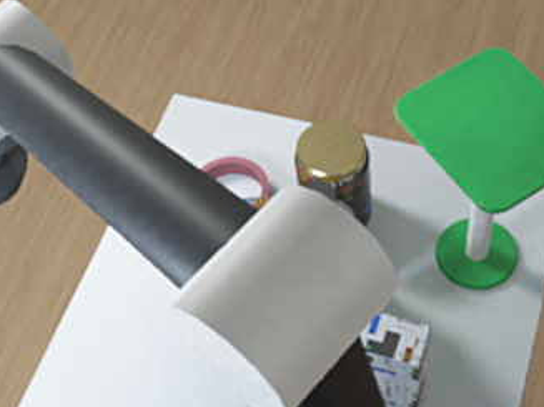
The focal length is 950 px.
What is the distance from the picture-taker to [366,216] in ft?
3.48

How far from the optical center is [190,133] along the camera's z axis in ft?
3.88

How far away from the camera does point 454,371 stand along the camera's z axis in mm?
970

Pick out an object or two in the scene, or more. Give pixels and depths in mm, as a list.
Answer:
- jar (336, 163): 977 mm

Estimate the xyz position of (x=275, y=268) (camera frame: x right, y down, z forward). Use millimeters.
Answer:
(1, 26, 384)

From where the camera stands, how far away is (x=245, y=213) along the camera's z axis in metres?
0.43

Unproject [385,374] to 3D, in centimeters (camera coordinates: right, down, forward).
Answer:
(10.0, 15.2, 83.3)

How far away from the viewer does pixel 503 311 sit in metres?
1.00

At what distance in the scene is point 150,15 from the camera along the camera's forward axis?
7.447 ft

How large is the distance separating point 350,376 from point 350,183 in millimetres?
568

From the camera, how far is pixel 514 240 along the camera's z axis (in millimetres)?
1042

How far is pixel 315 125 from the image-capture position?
1008 mm
